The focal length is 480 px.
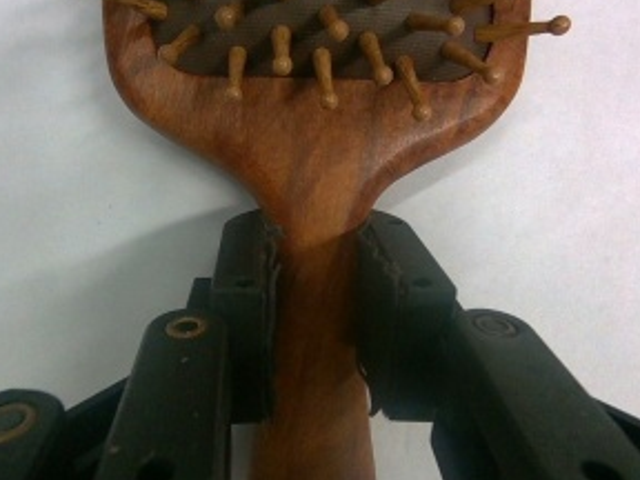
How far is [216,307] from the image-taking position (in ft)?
0.230

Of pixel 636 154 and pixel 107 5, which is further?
pixel 636 154

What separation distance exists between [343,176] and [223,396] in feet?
0.137

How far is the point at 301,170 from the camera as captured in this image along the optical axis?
8.1 centimetres

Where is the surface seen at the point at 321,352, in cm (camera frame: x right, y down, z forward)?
(0.0, 1.9, 8.3)

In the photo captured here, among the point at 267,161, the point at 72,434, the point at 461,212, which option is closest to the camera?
the point at 72,434

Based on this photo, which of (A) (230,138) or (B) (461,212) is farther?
(B) (461,212)

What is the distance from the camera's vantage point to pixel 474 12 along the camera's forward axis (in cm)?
8.0

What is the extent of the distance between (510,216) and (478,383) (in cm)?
6.4

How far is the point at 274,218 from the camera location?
83 millimetres

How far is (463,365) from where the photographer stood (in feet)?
0.223

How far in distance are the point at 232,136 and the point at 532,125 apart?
7.4cm

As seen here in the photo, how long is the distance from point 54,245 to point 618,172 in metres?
0.131

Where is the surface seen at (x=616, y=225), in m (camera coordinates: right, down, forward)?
(0.069, -0.003, 0.121)

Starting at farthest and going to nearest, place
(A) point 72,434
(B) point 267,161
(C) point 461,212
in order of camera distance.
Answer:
(C) point 461,212 > (B) point 267,161 > (A) point 72,434

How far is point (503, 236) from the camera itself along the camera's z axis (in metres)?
0.117

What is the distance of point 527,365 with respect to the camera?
2.54 inches

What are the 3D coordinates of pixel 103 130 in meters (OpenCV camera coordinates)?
(-0.047, -0.024, 0.101)

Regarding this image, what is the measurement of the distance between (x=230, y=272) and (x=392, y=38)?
44 mm

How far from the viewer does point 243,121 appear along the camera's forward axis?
0.259 feet

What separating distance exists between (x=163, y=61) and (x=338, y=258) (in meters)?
0.044

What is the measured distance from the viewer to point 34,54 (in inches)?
3.83
